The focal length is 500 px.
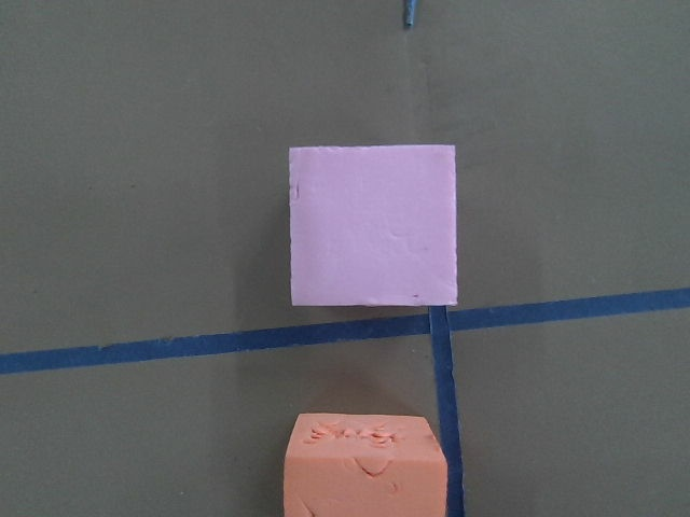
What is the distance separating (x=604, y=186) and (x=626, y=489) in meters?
0.151

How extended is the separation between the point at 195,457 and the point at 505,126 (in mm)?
224

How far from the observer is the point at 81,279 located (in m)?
0.247

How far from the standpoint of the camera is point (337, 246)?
0.190 metres

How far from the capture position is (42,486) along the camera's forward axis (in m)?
0.247

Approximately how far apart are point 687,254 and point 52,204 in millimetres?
317

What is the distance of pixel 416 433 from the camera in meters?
0.222

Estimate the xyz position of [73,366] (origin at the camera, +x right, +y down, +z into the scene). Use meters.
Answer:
(-0.134, 0.052, 0.247)

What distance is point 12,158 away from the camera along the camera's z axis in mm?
247

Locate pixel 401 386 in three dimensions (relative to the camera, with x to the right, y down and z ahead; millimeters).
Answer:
(28, 62, 248)

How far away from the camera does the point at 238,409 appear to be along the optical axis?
0.811ft

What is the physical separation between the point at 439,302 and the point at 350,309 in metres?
0.068

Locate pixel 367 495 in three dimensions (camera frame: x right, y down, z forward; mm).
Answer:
(8, 90, 192)

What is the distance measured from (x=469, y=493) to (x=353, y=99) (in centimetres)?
20.4

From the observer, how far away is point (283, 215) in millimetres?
248

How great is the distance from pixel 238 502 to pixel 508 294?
6.63 inches

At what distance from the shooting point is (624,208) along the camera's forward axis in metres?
0.249

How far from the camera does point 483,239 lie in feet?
0.816
